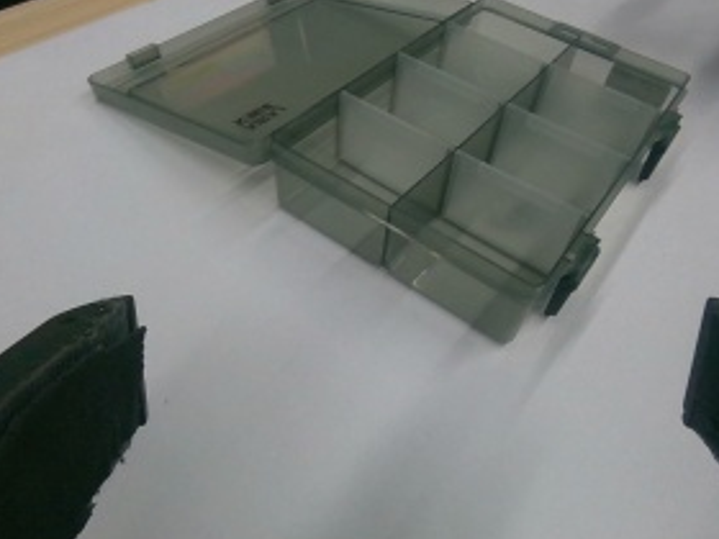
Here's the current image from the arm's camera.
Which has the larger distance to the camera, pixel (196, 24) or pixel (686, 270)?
Pixel (196, 24).
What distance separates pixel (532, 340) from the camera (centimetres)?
Approx. 23.5 cm.
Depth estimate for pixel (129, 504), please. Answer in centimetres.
Approx. 18.2 cm.
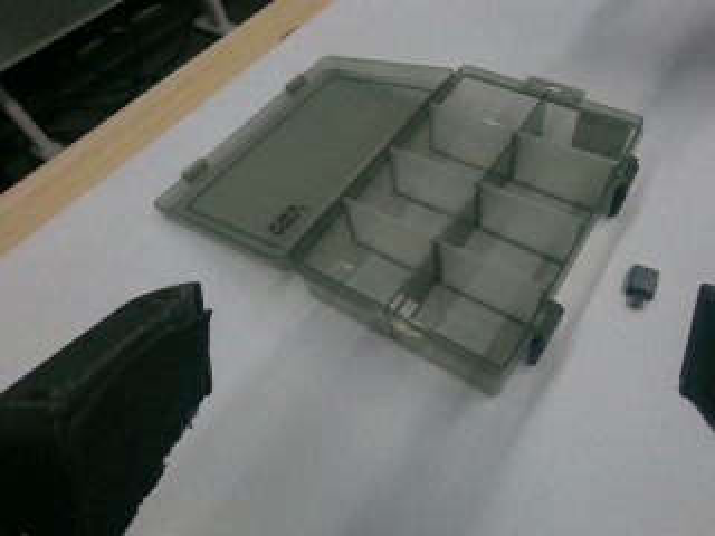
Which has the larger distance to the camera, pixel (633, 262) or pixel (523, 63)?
Pixel (523, 63).
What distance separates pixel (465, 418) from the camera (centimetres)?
Approx. 24.5 cm.
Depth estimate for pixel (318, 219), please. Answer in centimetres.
Approx. 28.6 cm.
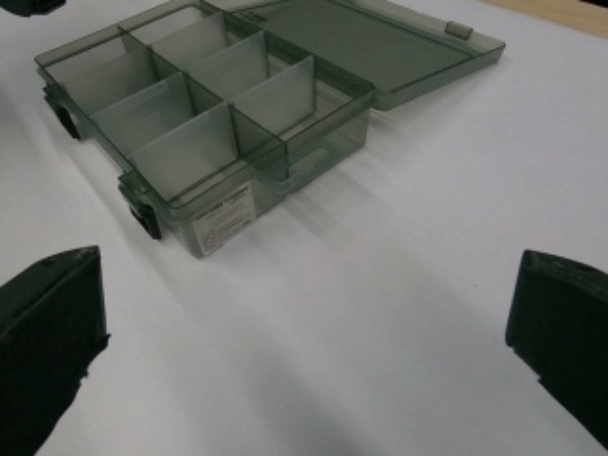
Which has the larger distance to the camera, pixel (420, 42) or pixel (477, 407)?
Pixel (420, 42).
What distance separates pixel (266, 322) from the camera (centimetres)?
Approx. 19.0 cm.
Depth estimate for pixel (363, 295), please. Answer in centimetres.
Approx. 19.9 cm.
